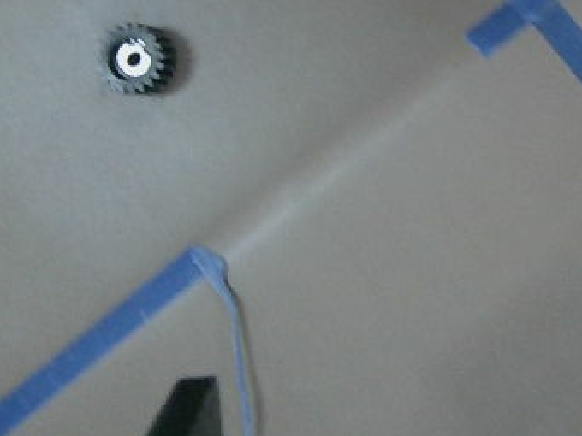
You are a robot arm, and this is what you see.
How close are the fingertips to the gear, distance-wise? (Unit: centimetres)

14.5 centimetres.

